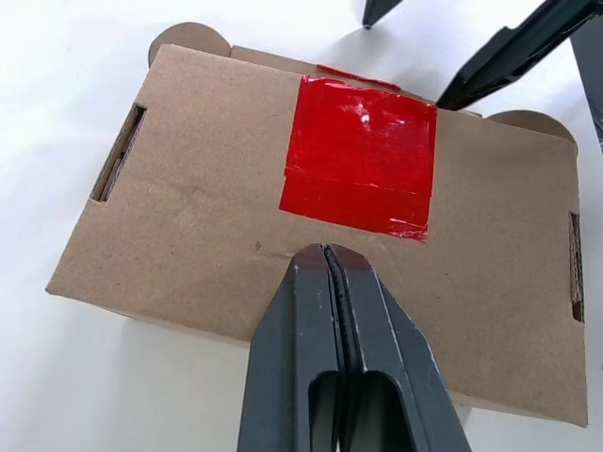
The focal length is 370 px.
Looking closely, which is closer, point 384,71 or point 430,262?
point 430,262

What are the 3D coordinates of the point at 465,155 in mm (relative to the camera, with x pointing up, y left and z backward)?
(23, -54, -123)

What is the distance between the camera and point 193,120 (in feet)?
0.39

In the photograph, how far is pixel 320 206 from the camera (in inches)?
4.41

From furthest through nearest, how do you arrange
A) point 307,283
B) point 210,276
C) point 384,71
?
point 384,71, point 210,276, point 307,283

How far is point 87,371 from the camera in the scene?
0.13 m

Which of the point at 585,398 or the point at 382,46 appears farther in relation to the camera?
the point at 382,46

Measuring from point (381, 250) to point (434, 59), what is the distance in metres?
0.14

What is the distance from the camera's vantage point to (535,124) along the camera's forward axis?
0.15m

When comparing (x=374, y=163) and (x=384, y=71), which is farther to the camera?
(x=384, y=71)

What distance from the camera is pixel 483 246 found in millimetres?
110

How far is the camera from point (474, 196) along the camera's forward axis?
0.12 metres

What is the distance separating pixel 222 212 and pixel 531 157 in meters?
0.10

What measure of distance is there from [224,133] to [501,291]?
3.72 inches

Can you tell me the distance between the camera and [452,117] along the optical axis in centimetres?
13.1

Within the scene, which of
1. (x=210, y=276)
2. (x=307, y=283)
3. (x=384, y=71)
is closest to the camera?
(x=307, y=283)

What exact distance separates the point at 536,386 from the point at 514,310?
0.065 feet

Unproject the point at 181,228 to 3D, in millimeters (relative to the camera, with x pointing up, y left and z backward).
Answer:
(-1, 34, -104)

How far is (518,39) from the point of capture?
135 millimetres

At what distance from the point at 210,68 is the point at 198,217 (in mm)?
56

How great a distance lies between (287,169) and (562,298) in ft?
0.29

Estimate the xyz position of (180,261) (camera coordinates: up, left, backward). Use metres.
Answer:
(-0.010, 0.033, -0.101)

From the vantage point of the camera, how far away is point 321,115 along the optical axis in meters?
0.12
